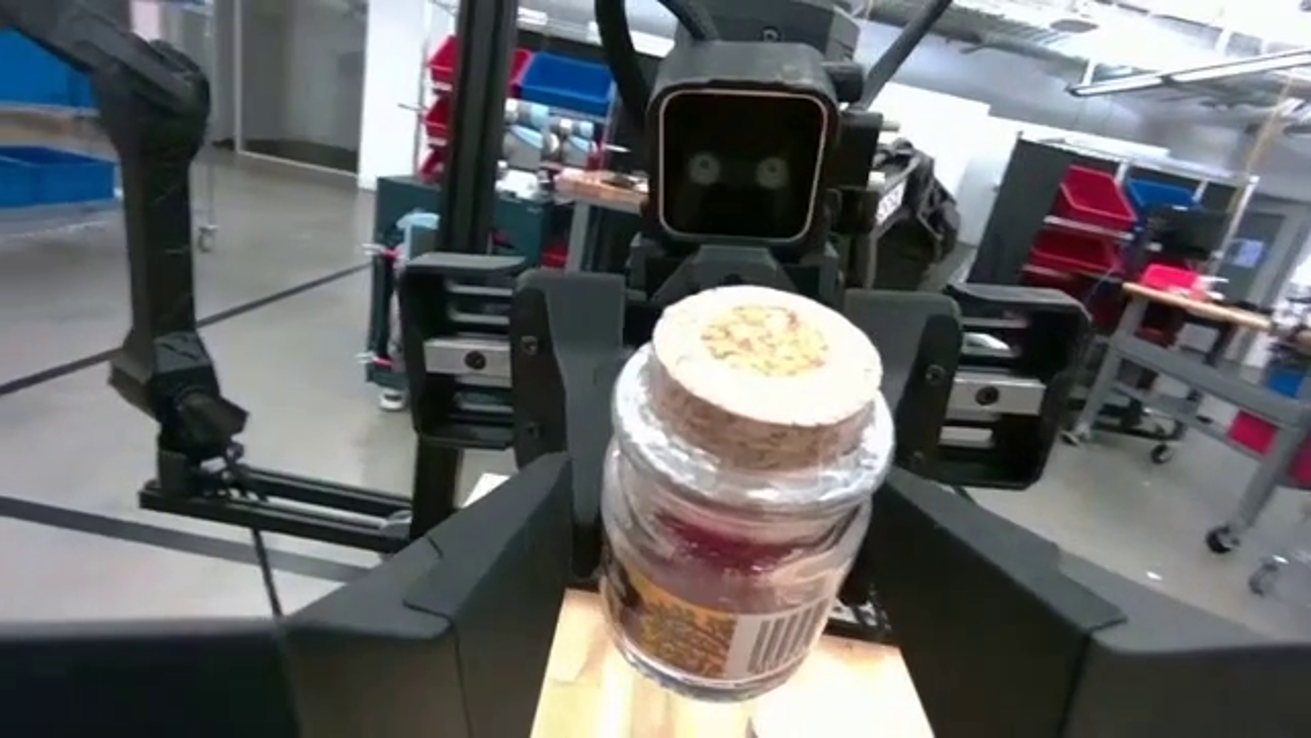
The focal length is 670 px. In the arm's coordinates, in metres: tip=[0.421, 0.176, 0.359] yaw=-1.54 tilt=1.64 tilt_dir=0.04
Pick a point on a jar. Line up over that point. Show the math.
Jar: at (734, 515)
Where the gripper would land: (722, 485)
Gap right in the image ≈ -0.003 m
Gap up in the image ≈ -0.026 m
Image right, in the arm's axes = (cos(yaw), sin(yaw)) = (cos(-1.54), sin(-1.54)) = (0.031, -1.000)
Image up, in the arm's axes = (-sin(yaw), cos(yaw)) = (1.000, 0.031)
Move = gap right · image right + gap up · image up = -0.003 · (0.031, -1.000) + (-0.026) · (1.000, 0.031) = (-0.026, 0.002) m
Target = tip + move = (0.421, 0.176) + (-0.026, 0.002) = (0.395, 0.178) m
Distance to move = √((-0.026)² + 0.002²) = 0.026 m
Lined up before moving (within 0.02 m)? 0.026 ≥ 0.02, so no
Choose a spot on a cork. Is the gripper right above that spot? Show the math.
Cork: at (767, 367)
Where the gripper would land: (722, 485)
Gap right in the image ≈ -0.001 m
Gap up in the image ≈ -0.020 m, ignoring height (the point only appears above the landing spot because of the viewpoint)
Image right, in the arm's axes = (cos(yaw), sin(yaw)) = (cos(-1.54), sin(-1.54)) = (0.031, -1.000)
Image up, in the arm's axes = (-sin(yaw), cos(yaw)) = (1.000, 0.031)
Move = gap right · image right + gap up · image up = -0.001 · (0.031, -1.000) + (-0.020) · (1.000, 0.031) = (-0.020, 0.000) m
Target = tip + move = (0.421, 0.176) + (-0.020, 0.000) = (0.401, 0.176) m
Distance to move = √((-0.020)² + 0.000²) = 0.02000 m
Lined up (within 0.02 m)? 0.02000 ≥ 0.02, so no
